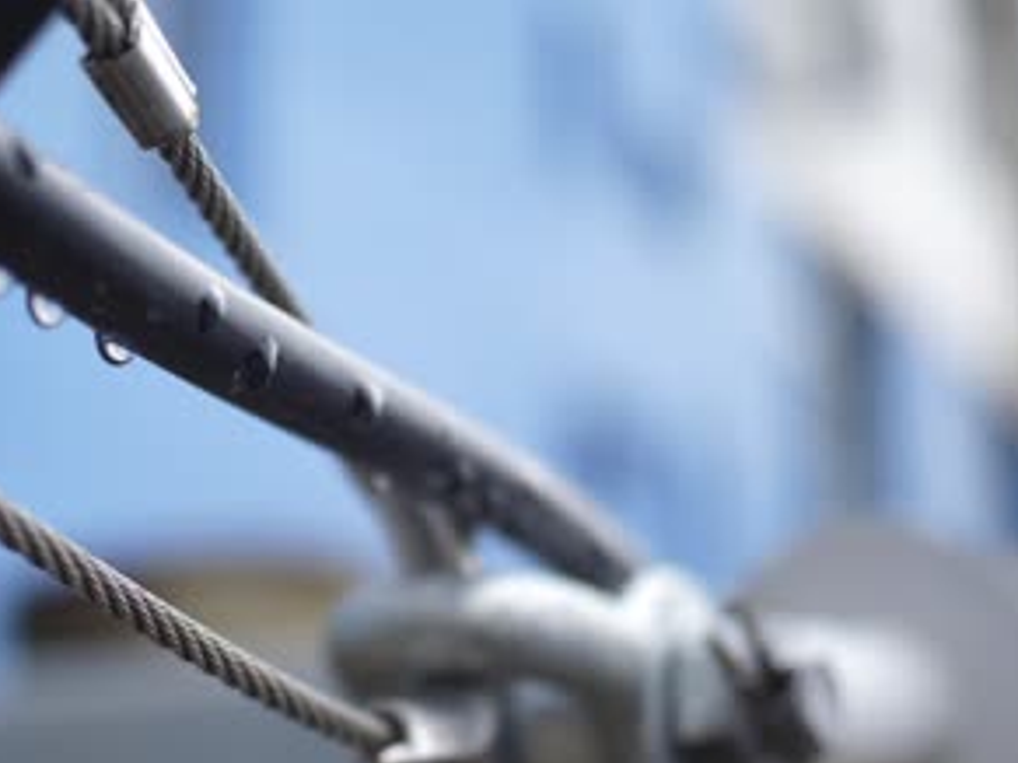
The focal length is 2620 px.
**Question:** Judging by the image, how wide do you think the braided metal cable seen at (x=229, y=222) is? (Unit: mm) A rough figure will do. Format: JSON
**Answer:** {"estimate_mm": 4}

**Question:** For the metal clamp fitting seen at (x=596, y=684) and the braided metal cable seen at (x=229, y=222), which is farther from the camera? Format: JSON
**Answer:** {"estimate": "metal clamp fitting"}

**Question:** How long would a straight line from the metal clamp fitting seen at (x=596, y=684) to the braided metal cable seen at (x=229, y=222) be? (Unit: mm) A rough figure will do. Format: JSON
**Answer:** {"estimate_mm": 91}

